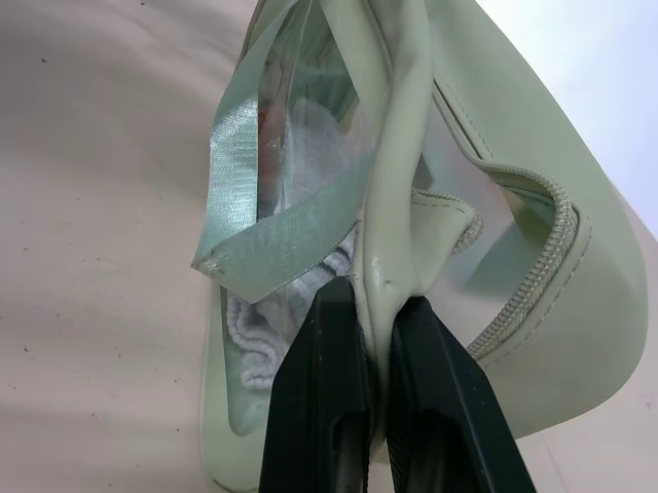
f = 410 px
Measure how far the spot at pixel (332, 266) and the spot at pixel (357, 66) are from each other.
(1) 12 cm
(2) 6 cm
(2)
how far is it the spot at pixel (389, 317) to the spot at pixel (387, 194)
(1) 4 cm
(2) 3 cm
(2)
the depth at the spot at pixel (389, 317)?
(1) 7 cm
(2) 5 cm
(1)
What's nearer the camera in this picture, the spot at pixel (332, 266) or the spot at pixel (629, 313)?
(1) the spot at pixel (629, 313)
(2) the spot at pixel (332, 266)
(1)
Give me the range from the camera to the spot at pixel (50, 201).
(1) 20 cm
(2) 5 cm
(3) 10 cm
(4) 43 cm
(1)
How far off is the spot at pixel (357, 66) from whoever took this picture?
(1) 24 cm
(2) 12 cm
(2)
